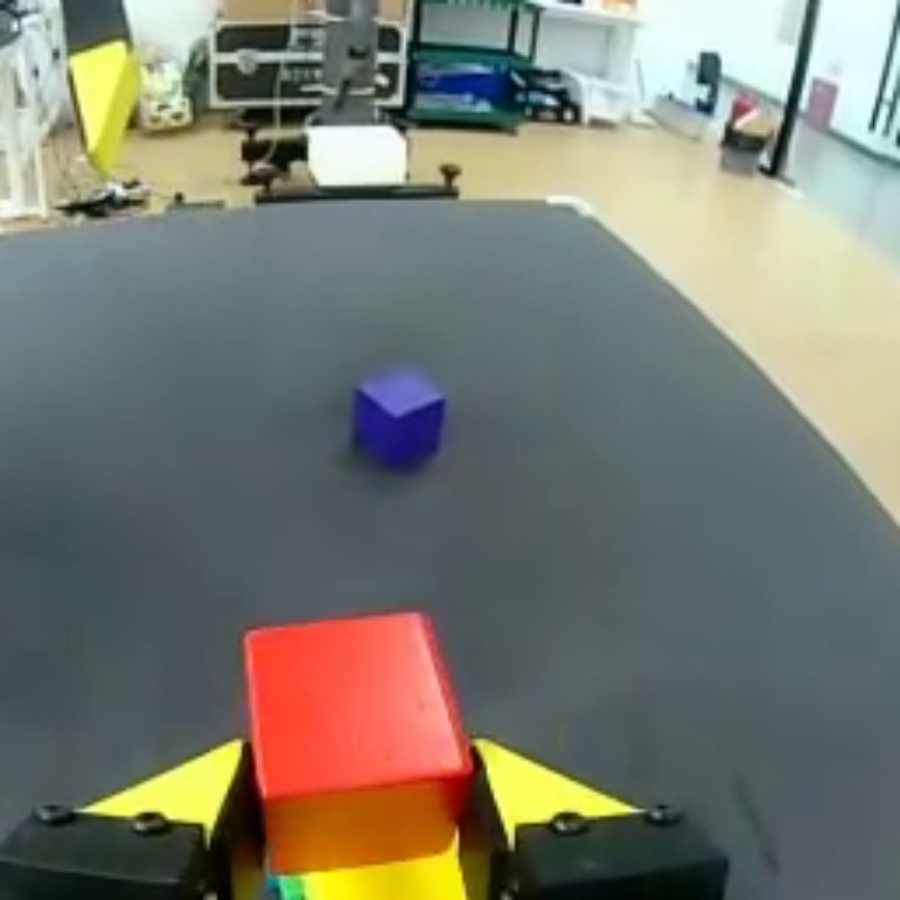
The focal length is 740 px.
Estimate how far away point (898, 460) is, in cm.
171.4
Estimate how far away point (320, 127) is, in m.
2.242
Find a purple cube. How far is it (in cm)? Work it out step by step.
Pixel: (400, 404)
Edge pixels: (399, 369), (399, 467)
Span in the image = 467 − 369 = 98 px
Real span ≈ 4.5 cm
Distance = focal length × real span ÷ span in the image = 740 × 4.5 ÷ 98 = 34.0 cm
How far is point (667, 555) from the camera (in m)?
0.308
